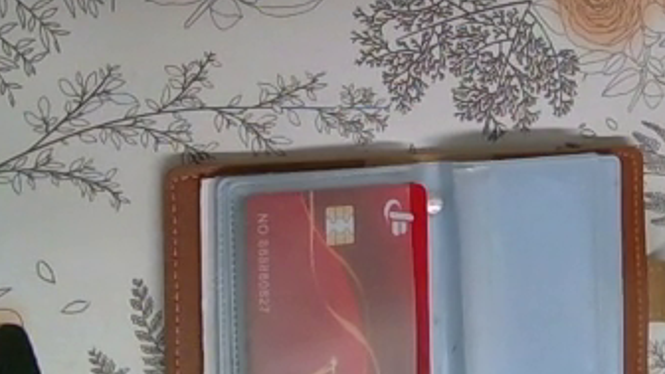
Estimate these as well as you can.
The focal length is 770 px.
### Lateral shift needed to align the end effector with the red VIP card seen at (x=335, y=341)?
It's 1.9 centimetres left.

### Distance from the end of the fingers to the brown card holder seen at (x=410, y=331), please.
13.8 centimetres from the fingertips.

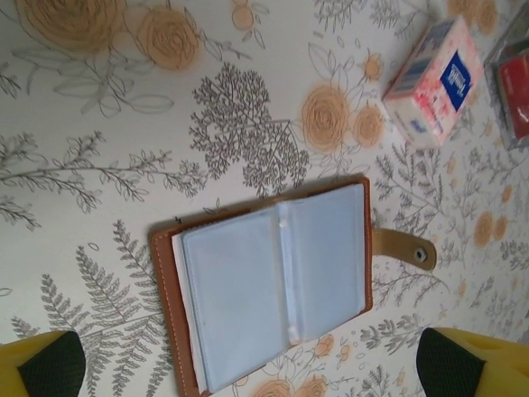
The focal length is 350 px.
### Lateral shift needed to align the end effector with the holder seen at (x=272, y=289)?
It's 1.5 centimetres right.

